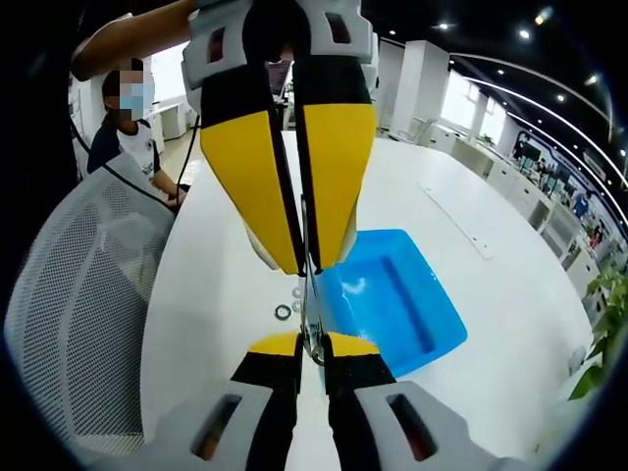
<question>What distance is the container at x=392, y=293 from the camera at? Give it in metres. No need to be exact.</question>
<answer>Approx. 0.25 m.</answer>
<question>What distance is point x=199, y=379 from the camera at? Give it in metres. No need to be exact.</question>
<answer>Approx. 0.14 m.</answer>
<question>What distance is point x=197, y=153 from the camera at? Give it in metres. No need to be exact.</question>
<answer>Approx. 2.47 m.</answer>
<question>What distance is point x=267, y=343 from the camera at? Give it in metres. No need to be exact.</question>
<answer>Approx. 0.09 m.</answer>
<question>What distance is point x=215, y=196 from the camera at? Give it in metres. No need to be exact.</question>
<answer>Approx. 0.37 m.</answer>
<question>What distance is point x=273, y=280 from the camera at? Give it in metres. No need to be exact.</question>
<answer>Approx. 0.25 m.</answer>
